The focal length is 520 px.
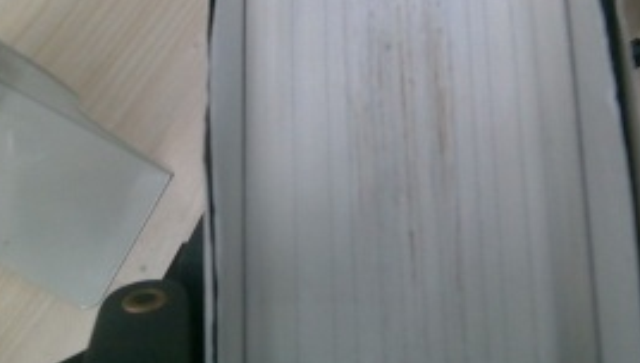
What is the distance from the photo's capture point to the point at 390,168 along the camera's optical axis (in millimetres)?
65

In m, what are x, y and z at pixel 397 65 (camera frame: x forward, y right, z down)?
(0.067, 0.010, -0.015)

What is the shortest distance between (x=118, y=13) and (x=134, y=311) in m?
0.268

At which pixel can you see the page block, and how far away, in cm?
(407,180), 6.5 cm

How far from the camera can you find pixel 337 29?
0.069 m

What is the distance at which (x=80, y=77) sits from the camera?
29.1 centimetres

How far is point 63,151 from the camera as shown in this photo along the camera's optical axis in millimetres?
283

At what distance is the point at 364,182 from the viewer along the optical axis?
65mm

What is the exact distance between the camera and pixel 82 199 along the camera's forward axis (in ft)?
0.918

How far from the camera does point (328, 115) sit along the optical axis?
6.7 centimetres

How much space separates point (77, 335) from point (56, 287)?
0.028 meters

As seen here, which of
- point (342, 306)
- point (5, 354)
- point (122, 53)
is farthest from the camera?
point (122, 53)

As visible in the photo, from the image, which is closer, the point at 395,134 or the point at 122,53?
the point at 395,134

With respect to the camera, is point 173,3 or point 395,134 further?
point 173,3

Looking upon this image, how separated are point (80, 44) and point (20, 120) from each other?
0.054 m

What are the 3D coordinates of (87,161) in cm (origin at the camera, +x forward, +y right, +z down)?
(28.3, -12.8, -1.1)

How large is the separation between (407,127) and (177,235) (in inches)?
9.21

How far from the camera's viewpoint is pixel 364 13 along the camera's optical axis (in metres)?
0.069
